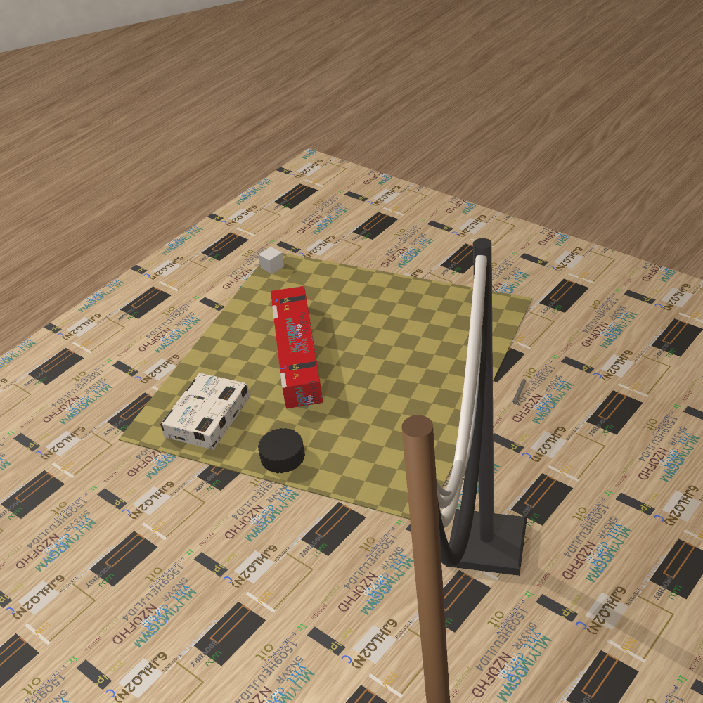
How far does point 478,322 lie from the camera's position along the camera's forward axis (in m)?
0.812

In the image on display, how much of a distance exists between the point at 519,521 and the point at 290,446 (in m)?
0.273

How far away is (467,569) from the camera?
3.419 feet

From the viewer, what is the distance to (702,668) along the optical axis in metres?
0.936

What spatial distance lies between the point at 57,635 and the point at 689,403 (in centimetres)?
74.2

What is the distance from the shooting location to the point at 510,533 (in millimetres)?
1055

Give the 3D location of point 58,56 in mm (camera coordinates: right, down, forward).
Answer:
(-1071, -1078, 3751)

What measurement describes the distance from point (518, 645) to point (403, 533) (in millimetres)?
176

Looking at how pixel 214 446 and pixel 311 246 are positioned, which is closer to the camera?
pixel 214 446

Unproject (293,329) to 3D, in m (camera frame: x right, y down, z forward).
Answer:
(-0.074, -0.028, 1.306)

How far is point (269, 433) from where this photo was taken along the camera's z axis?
118.9 centimetres

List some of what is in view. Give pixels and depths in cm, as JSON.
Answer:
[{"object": "block", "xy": [271, 260], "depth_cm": 145.0}]

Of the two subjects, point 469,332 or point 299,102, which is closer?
point 469,332

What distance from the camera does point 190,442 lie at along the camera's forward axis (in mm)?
1215

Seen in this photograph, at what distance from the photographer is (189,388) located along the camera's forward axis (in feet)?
4.124

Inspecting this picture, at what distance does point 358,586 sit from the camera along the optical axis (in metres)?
1.041

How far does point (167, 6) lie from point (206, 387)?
119.46 inches

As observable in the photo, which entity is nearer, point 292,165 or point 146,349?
point 146,349
